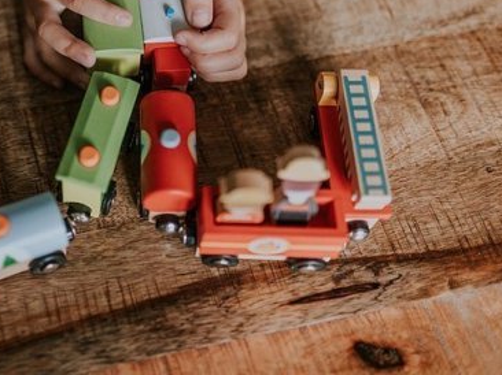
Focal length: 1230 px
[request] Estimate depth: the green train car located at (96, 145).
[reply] The depth is 57.1 cm.
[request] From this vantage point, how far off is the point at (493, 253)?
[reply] About 59.0 cm.
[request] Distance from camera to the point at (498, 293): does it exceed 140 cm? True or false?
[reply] false
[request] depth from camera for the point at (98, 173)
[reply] Depth: 56.3 cm.
